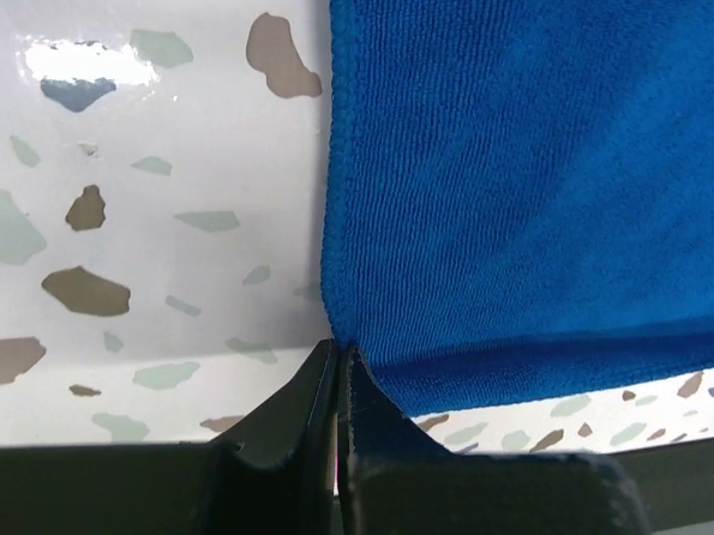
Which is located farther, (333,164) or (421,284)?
(421,284)

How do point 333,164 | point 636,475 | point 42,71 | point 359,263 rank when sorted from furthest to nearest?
point 636,475
point 359,263
point 333,164
point 42,71

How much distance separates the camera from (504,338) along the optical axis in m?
0.170

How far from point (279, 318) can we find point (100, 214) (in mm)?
57

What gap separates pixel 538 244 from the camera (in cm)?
14.4

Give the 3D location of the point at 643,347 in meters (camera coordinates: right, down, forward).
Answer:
(0.115, 0.032, 0.183)

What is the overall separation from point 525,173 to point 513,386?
8.5cm

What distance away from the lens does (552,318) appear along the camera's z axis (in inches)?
6.62

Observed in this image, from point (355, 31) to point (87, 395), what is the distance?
0.135 metres

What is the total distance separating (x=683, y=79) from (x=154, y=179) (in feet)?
0.444

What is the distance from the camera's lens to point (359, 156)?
117 mm

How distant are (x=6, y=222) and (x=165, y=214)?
35 millimetres

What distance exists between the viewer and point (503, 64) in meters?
0.109

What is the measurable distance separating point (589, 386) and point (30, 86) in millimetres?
198

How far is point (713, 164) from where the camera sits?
13.7 cm

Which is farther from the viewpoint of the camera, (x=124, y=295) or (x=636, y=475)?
(x=636, y=475)

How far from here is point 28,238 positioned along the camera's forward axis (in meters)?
0.114

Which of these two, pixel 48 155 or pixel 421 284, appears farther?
pixel 421 284

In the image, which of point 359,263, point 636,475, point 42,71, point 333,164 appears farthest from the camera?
point 636,475

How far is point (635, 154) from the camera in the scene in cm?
13.0

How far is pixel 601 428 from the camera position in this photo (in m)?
0.232

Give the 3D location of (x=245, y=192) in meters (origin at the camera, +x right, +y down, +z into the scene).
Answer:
(-0.028, -0.019, 0.117)

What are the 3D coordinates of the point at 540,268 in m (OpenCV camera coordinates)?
(0.060, 0.000, 0.151)
